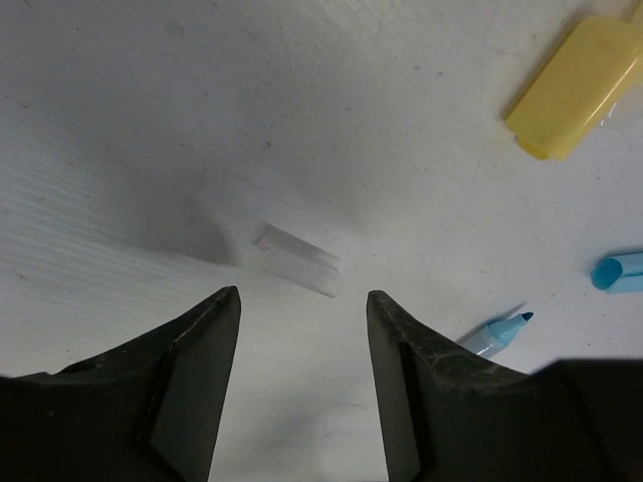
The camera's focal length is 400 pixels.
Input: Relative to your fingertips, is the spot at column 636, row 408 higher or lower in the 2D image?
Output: lower
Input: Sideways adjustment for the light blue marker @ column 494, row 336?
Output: 12.1 cm right
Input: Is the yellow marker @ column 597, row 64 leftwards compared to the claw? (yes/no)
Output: no
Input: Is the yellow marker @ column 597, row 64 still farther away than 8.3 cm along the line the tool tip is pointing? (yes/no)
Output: no
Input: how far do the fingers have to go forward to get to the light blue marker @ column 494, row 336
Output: 3.3 cm
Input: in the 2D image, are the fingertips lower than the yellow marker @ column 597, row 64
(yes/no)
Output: yes
